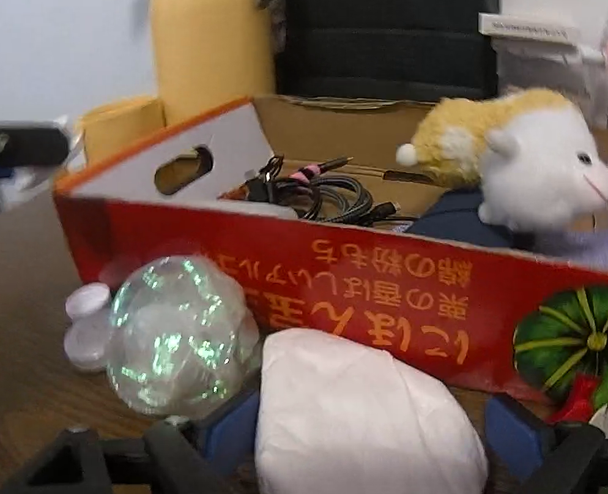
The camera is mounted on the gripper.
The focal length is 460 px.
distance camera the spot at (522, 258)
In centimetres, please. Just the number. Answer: 13.3
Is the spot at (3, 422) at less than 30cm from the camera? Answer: yep
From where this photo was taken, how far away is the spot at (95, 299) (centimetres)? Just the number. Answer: 24.7
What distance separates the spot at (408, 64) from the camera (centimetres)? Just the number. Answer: 47.5
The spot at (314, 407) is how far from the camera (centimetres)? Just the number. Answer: 11.9
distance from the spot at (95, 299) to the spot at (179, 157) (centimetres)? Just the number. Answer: 13.4
